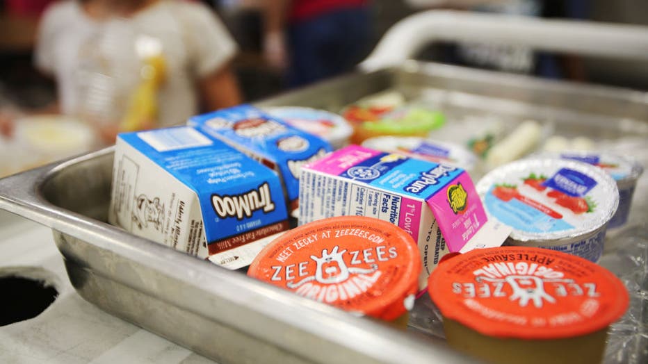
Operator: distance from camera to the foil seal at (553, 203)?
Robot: 43.4 centimetres.
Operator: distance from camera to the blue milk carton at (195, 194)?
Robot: 39.1 centimetres.
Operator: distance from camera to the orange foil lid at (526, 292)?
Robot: 34.1 centimetres.
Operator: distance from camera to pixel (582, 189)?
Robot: 43.8 centimetres.
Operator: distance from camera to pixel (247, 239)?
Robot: 41.1 centimetres.
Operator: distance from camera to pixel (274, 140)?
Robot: 46.1 centimetres.
